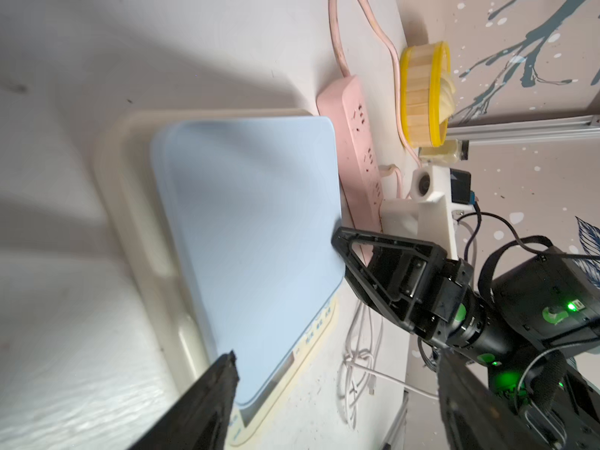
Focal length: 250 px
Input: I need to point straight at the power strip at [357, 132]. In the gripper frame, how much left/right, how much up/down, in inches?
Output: 0.9 inches to the right, then 2.0 inches up.
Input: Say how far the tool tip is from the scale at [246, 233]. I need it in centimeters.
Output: ~6.2 centimeters.
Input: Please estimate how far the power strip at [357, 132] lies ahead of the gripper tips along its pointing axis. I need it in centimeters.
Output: ~17.4 centimeters.
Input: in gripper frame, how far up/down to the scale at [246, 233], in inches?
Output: 1.2 inches up.
